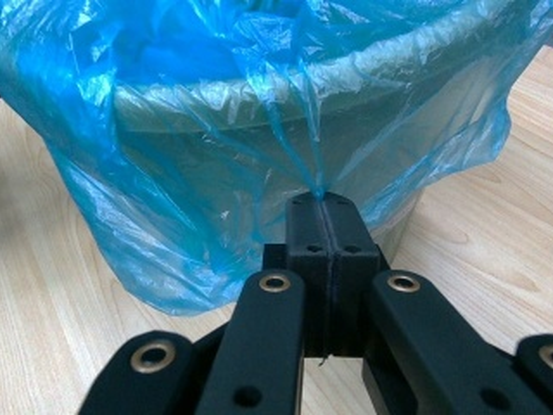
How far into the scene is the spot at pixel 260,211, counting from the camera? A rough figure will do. The spot at pixel 260,211 sits about 13 cm away.
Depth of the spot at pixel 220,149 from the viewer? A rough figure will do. About 9 cm from the camera.
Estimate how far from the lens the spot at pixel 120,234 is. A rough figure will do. Estimated at 15 cm.
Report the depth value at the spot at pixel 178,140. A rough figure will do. The camera is 9 cm from the spot at pixel 178,140.
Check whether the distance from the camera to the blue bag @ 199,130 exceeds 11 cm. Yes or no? No
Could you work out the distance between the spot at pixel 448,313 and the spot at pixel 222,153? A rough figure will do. Best guess: 6 cm.
